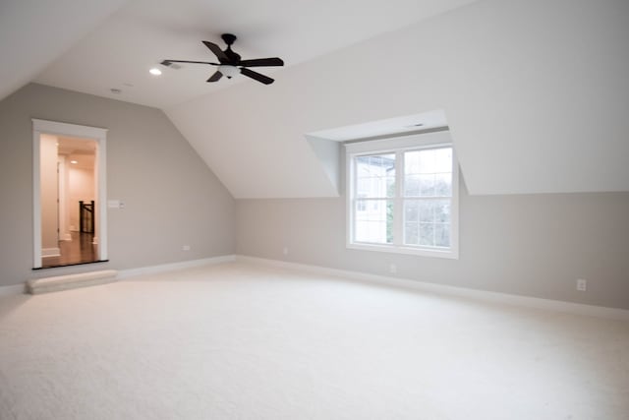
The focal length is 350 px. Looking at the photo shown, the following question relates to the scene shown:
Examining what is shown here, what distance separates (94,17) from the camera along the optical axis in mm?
2539

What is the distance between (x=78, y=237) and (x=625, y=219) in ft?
38.5

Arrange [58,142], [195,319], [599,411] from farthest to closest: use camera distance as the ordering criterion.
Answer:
1. [58,142]
2. [195,319]
3. [599,411]

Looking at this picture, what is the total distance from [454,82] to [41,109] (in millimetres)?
5449

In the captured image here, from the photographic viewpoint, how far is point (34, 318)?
3789 mm

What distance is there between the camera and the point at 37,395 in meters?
2.28

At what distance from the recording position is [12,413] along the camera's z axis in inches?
82.3

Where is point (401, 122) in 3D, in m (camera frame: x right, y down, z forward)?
(1.12, -1.12, 4.54)

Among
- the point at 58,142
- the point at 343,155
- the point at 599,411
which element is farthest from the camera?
the point at 58,142

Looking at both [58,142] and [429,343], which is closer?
[429,343]

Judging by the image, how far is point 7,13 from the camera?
1746mm

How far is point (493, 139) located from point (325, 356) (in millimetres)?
2883

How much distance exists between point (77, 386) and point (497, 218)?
446 cm

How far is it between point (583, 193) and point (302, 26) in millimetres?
3455

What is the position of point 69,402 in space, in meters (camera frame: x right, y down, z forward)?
(-1.53, 1.20, 2.21)

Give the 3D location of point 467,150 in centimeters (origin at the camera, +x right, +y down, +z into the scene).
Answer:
(178, -69, 412)

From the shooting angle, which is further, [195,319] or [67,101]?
[67,101]

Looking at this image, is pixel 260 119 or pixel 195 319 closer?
pixel 195 319

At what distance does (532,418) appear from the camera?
80.4 inches

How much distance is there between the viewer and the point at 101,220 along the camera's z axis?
563 cm

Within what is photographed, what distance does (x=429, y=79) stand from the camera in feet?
11.8

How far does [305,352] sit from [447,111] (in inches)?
113

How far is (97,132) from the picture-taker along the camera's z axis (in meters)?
5.54
